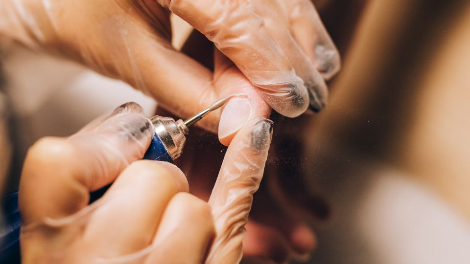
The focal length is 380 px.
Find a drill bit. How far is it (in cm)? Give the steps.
Location: (206, 111)
Endpoints: (184, 124), (230, 96)
Span in pixels = √((230 - 184)² + (124 - 96)²) = 54 px
Physical span ≈ 1.8 cm
Depth = focal length × physical span / span in pixels = 380 × 1.8 / 54 = 12.7 cm
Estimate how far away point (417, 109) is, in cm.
15.9
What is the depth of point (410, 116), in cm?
15.9
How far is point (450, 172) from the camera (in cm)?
15.9
